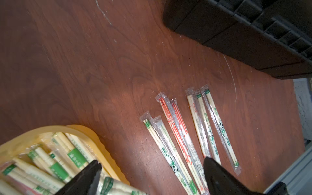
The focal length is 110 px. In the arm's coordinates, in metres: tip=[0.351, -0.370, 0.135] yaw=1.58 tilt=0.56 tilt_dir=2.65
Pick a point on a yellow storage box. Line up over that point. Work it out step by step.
Yellow storage box: pixel (94, 135)
Spot straight below the gripper: (136, 128)
Error right in the image ~ -0.069 m
Error up in the image ~ -0.003 m
Image right, in the arm's axes = (cos(yaw), sin(yaw)) = (cos(1.58), sin(1.58)) = (-0.009, 1.000)
Image up, in the arm's axes = (-sin(yaw), cos(yaw)) = (-1.000, -0.009)
Move = error right * image right + error up * image up = -0.069 * (-0.009, 1.000) + (-0.003) * (-1.000, -0.009) = (0.004, -0.069) m
Goal = tip + move = (0.351, -0.370) + (0.004, -0.069) = (0.355, -0.439) m
Length of the move = sqrt(0.004**2 + (-0.069)**2) = 0.069 m
Lined up before moving (within 0.02 m)? 0.069 >= 0.02, so no
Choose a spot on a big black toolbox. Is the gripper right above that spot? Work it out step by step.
Big black toolbox: pixel (244, 33)
Spot straight below the gripper: (136, 128)
Error right in the image ~ 0.150 m
Error up in the image ~ 0.143 m
Image right, in the arm's axes = (cos(yaw), sin(yaw)) = (cos(1.58), sin(1.58)) = (-0.009, 1.000)
Image up, in the arm's axes = (-sin(yaw), cos(yaw)) = (-1.000, -0.009)
Move = error right * image right + error up * image up = 0.150 * (-0.009, 1.000) + 0.143 * (-1.000, -0.009) = (-0.144, 0.149) m
Goal = tip + move = (0.351, -0.370) + (-0.144, 0.149) = (0.207, -0.221) m
Length of the move = sqrt((-0.144)**2 + 0.149**2) = 0.207 m
Lined up (within 0.02 m)? 0.207 >= 0.02, so no
